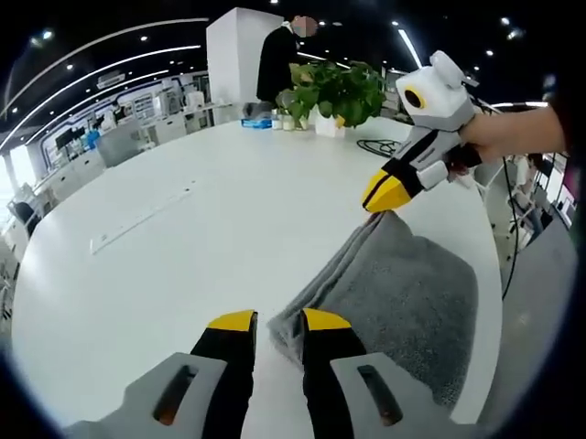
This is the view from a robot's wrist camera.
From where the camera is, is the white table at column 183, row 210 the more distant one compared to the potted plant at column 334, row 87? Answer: nope
